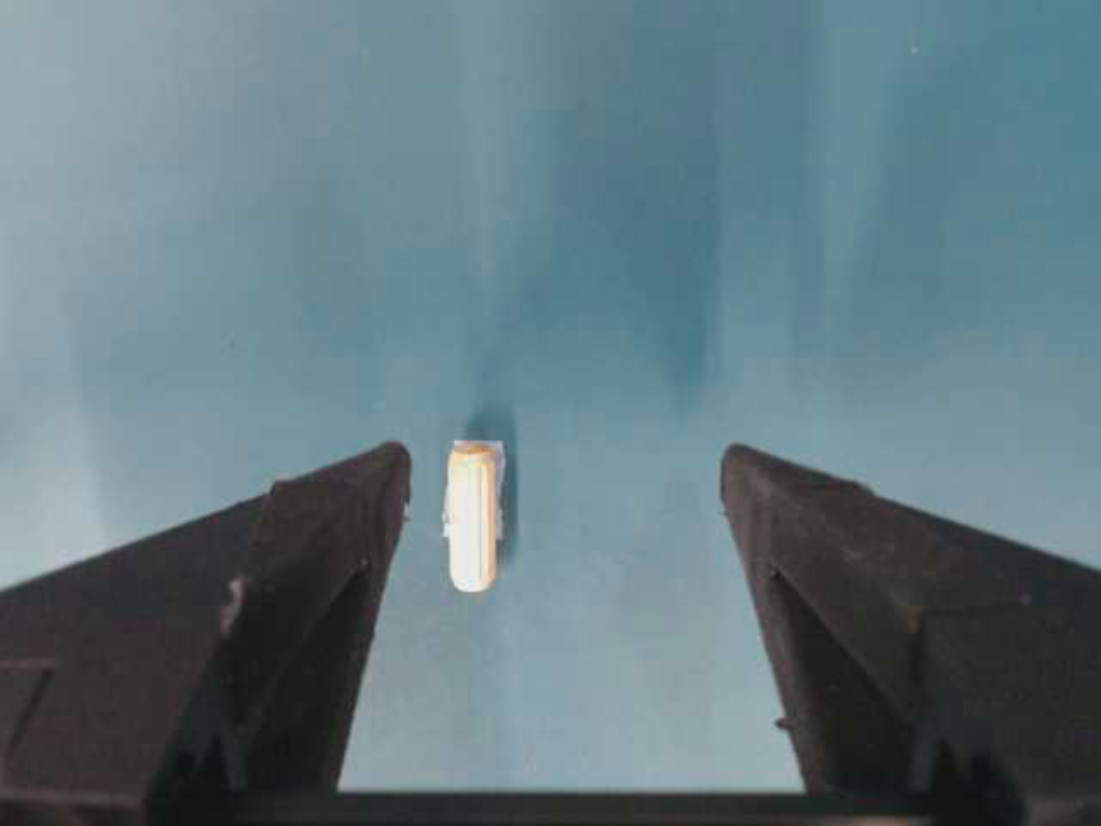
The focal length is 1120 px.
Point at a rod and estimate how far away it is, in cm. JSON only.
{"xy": [473, 513], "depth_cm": 17.2}
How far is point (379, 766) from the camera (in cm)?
19.1
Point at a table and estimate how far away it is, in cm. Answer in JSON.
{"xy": [688, 207], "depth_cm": 16.7}
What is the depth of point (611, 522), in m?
0.179
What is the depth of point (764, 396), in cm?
17.4
